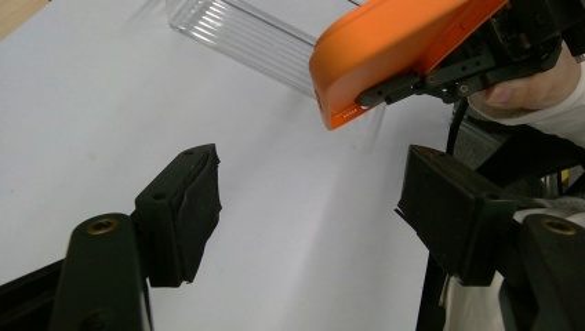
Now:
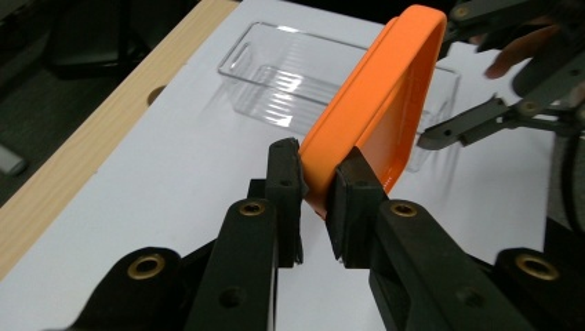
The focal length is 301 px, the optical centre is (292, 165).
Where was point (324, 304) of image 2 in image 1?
[265, 227]
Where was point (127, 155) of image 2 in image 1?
[20, 52]
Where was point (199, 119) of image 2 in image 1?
[125, 27]
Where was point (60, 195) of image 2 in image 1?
out of view
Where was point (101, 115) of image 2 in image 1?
out of view
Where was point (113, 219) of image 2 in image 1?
[1, 129]
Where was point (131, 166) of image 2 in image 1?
[27, 67]
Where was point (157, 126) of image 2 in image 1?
[66, 25]
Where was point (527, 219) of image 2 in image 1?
hidden
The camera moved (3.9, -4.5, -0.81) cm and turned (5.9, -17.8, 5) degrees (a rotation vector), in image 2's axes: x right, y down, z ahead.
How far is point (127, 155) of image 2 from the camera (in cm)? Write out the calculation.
Match in image 1: (20, 52)
Lens distortion: small
Corrected for the turn = (20, 52) rotated by (-5.9, 17.8, -5) degrees = (155, 119)
Shift in y = 119 - 155 = -36 px
Pixels from centre = 119 - 165 = -46 px
Depth = (focal length × move down - pixels from centre × move ahead) / shift = (301 × (-4.5) - (-46) × (-0.81)) / (-36) = (-1354.5 - 37.26) / (-36) = -1391.76 / (-36) = 38.7 cm
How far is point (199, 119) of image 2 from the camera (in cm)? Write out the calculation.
Match in image 1: (125, 27)
Lens distortion: small
Corrected for the turn = (125, 27) rotated by (-5.9, 17.8, -5) degrees = (228, 85)
Shift in y = 85 - 119 = -34 px
Pixels from centre = 85 - 165 = -80 px
Depth = (focal length × move down - pixels from centre × move ahead) / shift = (301 × (-4.5) - (-80) × (-0.81)) / (-34) = (-1354.5 - 64.8) / (-34) = -1419.3 / (-34) = 41.7 cm
